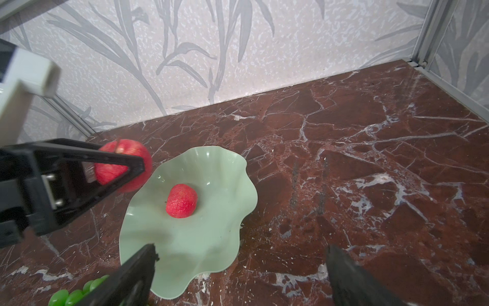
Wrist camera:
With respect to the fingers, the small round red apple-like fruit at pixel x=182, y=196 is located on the left.
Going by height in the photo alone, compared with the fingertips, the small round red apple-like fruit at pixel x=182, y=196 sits higher.
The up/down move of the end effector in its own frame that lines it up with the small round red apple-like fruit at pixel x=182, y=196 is 108 millimeters down.
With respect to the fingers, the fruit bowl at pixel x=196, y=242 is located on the left.
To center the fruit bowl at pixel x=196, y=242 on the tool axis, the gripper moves 67 millimeters left and 164 millimeters down.
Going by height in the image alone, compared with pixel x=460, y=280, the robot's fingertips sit higher.
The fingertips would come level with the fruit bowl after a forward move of 132 millimeters.
